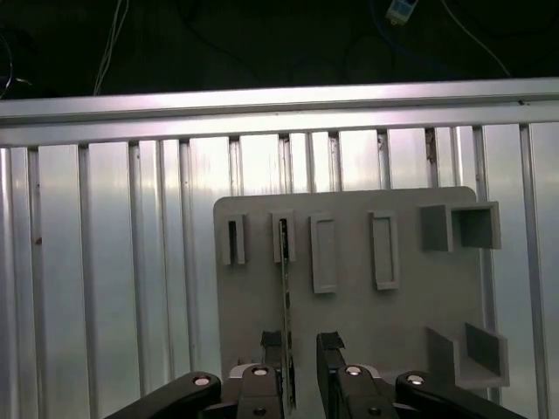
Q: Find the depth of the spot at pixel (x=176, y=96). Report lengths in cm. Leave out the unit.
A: 27.3
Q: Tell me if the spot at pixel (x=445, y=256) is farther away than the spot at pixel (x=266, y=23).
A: no
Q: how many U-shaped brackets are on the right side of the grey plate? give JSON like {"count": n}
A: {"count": 2}
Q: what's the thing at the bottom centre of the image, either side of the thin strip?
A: It's a black two-fingered robot gripper.
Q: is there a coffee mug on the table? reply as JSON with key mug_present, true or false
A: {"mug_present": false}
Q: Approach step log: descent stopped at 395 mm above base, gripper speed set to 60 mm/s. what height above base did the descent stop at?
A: The descent stopped at 395 mm above base.
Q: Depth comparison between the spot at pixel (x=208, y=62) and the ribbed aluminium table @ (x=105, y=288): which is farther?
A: spot at pixel (x=208, y=62)
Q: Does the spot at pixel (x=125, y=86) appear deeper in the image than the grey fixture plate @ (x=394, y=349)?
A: yes
